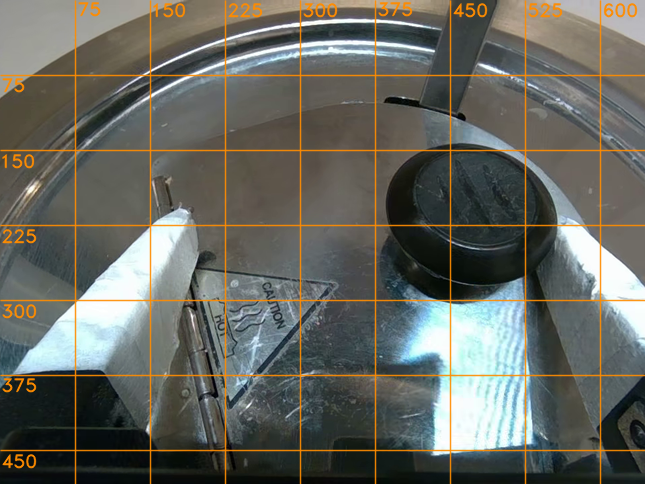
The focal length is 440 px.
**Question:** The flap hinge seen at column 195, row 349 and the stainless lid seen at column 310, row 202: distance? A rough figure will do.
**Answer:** 47 mm

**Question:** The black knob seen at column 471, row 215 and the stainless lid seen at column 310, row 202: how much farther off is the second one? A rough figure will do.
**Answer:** 22 mm

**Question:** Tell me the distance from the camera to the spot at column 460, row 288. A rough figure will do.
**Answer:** 98 mm

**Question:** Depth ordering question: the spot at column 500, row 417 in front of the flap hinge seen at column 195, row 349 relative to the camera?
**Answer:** yes

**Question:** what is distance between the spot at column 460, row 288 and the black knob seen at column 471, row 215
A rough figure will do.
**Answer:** 18 mm

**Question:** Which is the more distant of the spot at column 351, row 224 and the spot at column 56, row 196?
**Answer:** the spot at column 56, row 196

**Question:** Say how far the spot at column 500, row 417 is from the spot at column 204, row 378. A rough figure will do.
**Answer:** 64 mm

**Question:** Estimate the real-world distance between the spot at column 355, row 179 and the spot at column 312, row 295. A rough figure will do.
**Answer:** 33 mm

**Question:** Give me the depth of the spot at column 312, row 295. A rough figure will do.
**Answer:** 99 mm

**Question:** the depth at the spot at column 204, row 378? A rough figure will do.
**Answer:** 99 mm

